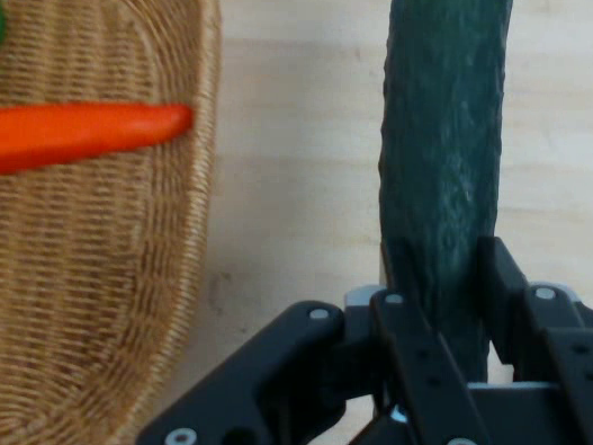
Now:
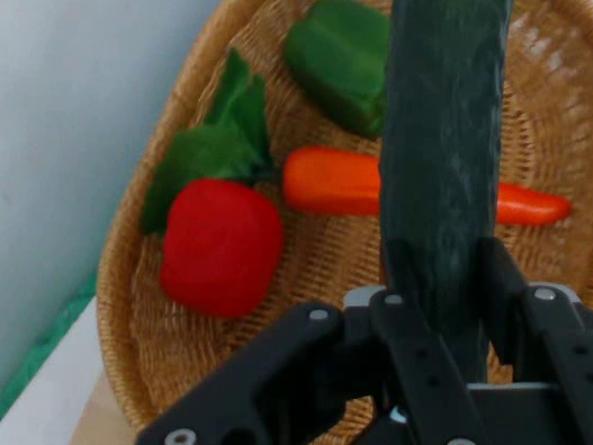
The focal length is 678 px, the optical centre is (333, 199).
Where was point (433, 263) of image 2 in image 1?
moved
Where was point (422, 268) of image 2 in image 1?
moved
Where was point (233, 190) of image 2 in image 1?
out of view
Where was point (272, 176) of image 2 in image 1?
out of view
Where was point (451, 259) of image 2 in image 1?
moved
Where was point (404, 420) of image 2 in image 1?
on the gripper
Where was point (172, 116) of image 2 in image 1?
out of view
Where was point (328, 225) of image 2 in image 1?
out of view
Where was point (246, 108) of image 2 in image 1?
out of view
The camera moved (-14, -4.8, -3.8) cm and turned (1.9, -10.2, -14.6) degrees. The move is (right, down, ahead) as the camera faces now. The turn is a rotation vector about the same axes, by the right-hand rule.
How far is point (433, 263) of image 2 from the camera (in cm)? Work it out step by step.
Same point in image 1: it moved, so can't triangulate
Depth by eye: about 18.0 cm
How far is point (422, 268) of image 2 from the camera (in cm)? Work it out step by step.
Same point in image 1: it moved, so can't triangulate
Depth by eye: about 18.0 cm
